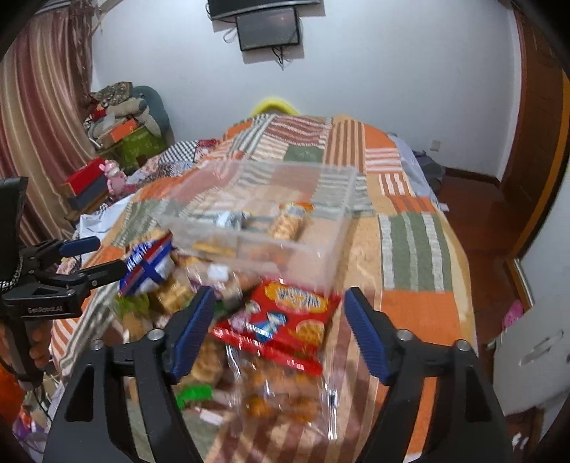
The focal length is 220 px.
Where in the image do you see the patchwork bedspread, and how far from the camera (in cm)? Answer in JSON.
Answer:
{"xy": [413, 245], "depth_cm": 24.2}

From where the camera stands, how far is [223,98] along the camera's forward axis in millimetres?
1360

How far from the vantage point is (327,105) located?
1309 mm

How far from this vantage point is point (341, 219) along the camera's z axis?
204 millimetres

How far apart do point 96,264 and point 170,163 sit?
31.19 inches

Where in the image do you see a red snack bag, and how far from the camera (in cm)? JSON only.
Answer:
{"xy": [285, 316], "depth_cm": 17.9}

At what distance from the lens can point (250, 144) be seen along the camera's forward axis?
0.596m

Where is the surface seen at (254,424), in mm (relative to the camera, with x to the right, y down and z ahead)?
(-18, 136, 116)

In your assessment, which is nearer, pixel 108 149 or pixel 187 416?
pixel 187 416

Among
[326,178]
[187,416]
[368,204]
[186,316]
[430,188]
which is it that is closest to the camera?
[186,316]

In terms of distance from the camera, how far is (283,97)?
1.314 m

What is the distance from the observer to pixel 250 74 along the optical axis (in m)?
1.213

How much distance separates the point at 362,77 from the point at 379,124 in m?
0.377

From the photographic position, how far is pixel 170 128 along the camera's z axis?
1.552 metres

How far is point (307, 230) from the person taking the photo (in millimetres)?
304

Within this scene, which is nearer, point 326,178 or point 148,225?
point 326,178

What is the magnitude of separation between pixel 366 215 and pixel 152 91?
1880 millimetres

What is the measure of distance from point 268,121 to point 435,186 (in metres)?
1.223

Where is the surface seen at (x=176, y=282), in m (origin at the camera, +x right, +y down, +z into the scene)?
(-0.117, 0.054, 0.231)
